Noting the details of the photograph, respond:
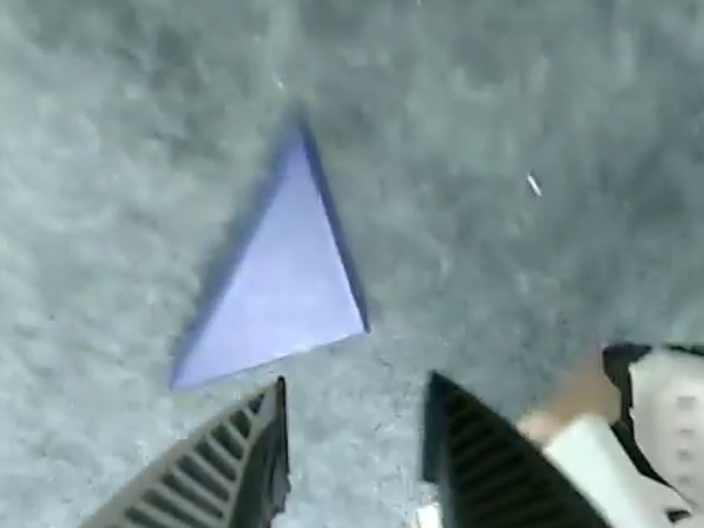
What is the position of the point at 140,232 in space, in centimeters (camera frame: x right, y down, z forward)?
(-4.5, -0.7, 16.1)

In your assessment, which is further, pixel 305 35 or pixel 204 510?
pixel 305 35

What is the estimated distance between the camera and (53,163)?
0.154 m

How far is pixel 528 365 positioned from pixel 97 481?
114 millimetres

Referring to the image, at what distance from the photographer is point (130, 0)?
142 mm

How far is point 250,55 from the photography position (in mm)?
148

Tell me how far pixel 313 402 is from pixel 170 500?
0.090 m

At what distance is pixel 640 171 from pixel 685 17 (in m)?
0.032

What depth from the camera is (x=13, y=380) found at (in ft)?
0.573

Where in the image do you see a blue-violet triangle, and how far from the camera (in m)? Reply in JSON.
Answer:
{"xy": [277, 277], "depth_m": 0.164}

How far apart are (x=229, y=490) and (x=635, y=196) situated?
11.6cm

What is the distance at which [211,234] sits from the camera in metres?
0.163

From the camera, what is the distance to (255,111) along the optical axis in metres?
0.152

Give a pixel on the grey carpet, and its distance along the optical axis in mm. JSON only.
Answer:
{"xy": [635, 111], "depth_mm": 159}

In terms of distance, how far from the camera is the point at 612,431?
18.1cm

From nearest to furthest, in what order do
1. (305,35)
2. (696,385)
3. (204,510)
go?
(204,510) < (305,35) < (696,385)

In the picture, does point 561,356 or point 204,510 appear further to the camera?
point 561,356

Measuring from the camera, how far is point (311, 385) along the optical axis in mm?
182

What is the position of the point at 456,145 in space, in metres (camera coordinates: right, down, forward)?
(0.022, -0.025, 0.159)
